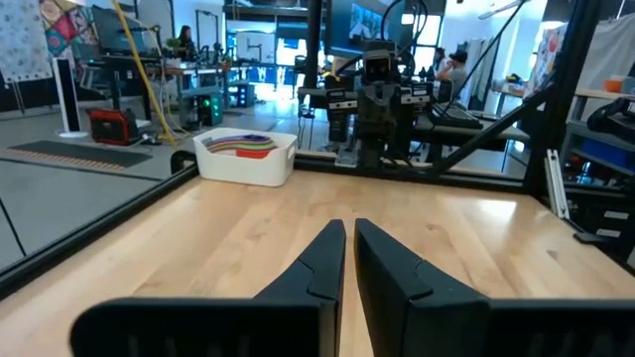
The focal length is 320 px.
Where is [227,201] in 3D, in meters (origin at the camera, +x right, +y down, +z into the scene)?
(-0.164, 0.037, 0.571)

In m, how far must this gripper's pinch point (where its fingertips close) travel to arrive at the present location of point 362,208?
0.479

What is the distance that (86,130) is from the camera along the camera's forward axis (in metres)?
4.145

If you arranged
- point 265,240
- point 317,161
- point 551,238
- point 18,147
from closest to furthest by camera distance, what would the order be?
point 265,240, point 551,238, point 317,161, point 18,147

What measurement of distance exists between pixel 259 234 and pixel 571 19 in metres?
0.701

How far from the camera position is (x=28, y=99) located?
4.628 meters

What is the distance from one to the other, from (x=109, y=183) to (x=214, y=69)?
2776 mm

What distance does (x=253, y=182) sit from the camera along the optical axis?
649mm

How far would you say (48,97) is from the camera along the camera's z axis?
15.816 ft

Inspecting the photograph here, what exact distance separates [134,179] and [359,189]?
2.700 metres

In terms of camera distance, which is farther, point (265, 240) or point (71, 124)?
point (71, 124)

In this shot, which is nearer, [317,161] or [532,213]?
[532,213]

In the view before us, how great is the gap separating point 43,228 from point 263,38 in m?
3.885

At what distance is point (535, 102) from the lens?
2.140 ft

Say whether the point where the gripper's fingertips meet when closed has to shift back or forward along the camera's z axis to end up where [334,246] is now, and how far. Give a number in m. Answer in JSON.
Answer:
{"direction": "back", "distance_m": 0.027}

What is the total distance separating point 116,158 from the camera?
10.703 feet

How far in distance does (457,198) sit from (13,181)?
3.304 metres

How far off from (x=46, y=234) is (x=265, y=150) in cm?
195.6

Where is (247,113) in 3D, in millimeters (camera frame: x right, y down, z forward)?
(-1118, -1041, 4945)

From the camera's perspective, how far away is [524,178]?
707 millimetres

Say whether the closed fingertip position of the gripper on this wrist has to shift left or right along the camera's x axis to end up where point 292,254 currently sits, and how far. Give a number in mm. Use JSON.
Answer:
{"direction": "left", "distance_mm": 47}

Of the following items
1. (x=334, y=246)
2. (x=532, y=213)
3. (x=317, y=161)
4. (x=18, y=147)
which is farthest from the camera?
(x=18, y=147)

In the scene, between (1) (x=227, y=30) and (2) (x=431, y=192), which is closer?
(2) (x=431, y=192)

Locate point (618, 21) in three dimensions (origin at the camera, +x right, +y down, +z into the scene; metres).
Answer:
(2.651, -1.422, 2.838)

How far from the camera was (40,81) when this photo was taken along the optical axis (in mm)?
4709

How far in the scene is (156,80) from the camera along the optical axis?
429.3 cm

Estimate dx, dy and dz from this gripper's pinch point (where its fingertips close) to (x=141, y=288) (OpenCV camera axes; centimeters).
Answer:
(-20.5, 9.7, 23.7)
